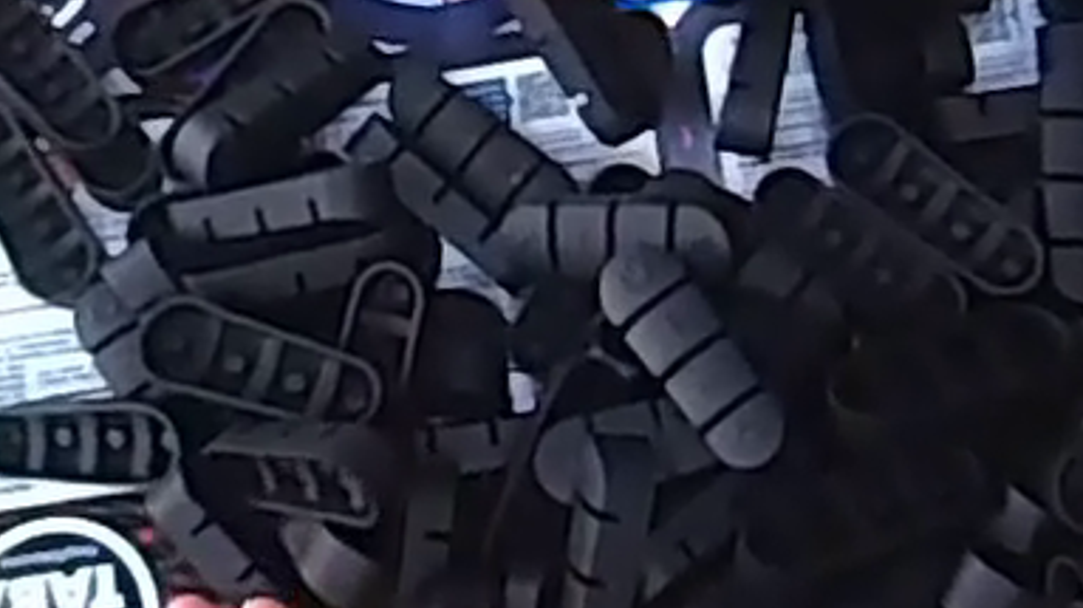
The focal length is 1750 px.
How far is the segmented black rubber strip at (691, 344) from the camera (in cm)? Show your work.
Edges: (615, 256), (768, 463)
Actual size ≈ 4.7 cm
Apparent size = √((768 − 615)² + (463 − 256)²) = 257 px
Depth = focal length × actual size ÷ apparent size = 1750 × 4.7 ÷ 257 = 32.0 cm
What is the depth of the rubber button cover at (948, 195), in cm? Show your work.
Edges: (838, 128), (1039, 281)
Actual size ≈ 5.0 cm
Apparent size = √((1039 − 838)² + (281 − 128)²) = 253 px
Depth = focal length × actual size ÷ apparent size = 1750 × 5.0 ÷ 253 = 34.6 cm
